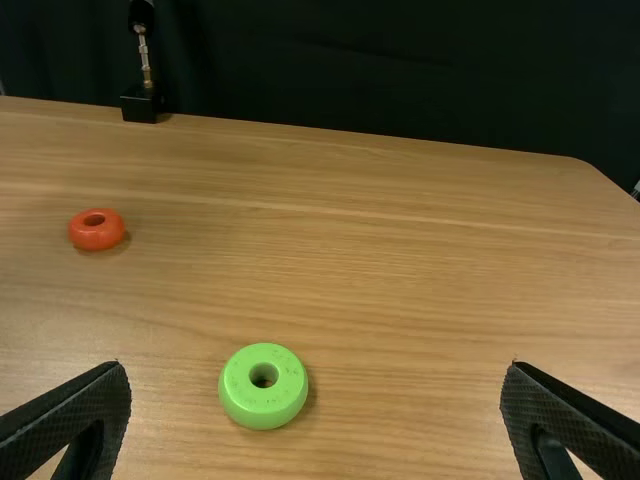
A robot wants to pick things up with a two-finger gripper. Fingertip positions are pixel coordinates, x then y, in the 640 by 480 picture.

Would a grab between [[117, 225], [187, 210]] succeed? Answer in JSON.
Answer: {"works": false, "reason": "finger_hits_object"}

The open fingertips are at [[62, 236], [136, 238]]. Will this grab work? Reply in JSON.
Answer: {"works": true}

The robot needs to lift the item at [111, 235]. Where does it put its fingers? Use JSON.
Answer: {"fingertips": [[57, 244], [138, 227]]}

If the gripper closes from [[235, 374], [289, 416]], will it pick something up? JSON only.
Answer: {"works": false, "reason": "too_narrow"}

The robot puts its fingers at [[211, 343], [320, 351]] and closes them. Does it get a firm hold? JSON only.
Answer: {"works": false, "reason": "slips"}

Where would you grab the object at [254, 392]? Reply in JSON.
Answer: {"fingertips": [[201, 391], [323, 394]]}

